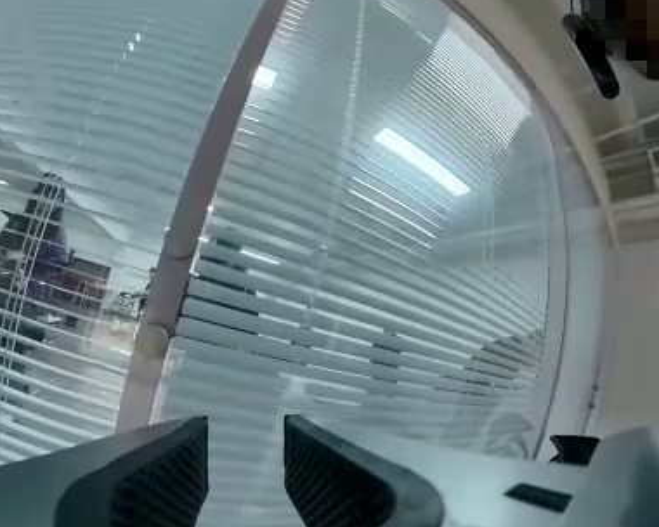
how far away is the point at (363, 94) from the camera in this shot
In cm, please.
39.1

Locate the can and estimate the distance from the camera (cm).
Not visible

Point to a post, then give the depth in cm.
(210, 181), 23.1 centimeters

